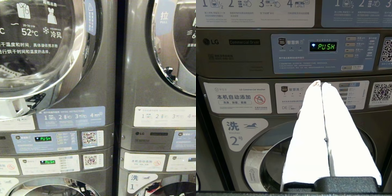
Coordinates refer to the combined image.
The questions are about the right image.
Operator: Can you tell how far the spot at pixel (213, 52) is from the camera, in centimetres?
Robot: about 46.9 centimetres
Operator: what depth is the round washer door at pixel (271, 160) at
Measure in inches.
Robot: about 27.4 inches
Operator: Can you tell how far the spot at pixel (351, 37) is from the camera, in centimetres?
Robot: about 45.1 centimetres
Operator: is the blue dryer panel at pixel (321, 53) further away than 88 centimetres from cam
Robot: no
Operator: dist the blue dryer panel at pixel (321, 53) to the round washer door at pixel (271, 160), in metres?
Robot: about 0.457 metres
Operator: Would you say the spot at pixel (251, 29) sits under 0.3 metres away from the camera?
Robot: no
